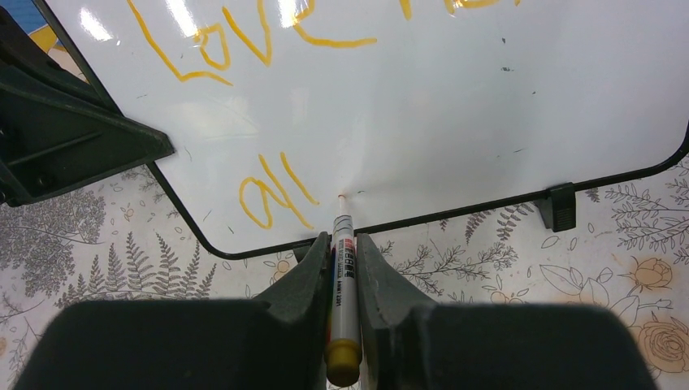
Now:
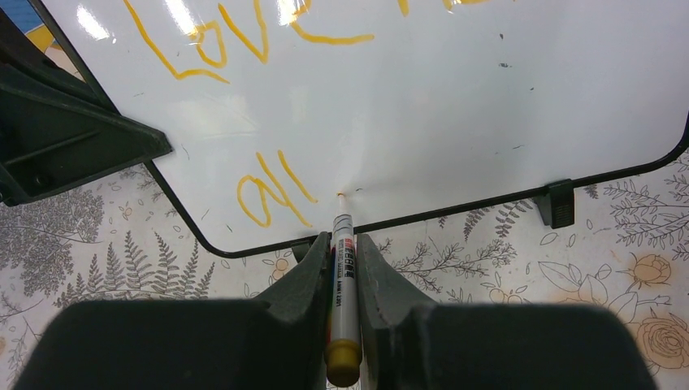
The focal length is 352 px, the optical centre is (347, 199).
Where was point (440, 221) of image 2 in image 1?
[442, 224]
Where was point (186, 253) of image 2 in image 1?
[187, 254]
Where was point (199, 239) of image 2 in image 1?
[200, 240]
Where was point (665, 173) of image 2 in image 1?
[666, 177]
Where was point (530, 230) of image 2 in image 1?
[531, 233]
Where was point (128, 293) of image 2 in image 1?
[130, 294]
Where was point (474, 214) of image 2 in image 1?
[476, 217]
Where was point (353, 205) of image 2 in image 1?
[353, 206]
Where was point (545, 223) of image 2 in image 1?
[546, 226]
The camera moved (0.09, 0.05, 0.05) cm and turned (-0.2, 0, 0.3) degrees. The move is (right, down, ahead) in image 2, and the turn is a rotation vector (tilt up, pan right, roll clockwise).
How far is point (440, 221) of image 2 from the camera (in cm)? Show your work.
In image 1: (442, 224)
Lens distortion: small
With the camera's turn undone = (442, 224) rotated by (0.2, 0, -0.3) degrees = (442, 222)
Shift in x = 442 - 440 = 2 px, too small to triangulate
Depth by eye: about 24.6 cm
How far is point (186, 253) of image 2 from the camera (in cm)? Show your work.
In image 1: (187, 254)
Lens distortion: small
With the camera's turn undone = (187, 254) rotated by (0.2, 0, -0.3) degrees = (187, 254)
Shift in x = 187 - 186 = 1 px, too small to triangulate
Depth by eye: about 28.6 cm
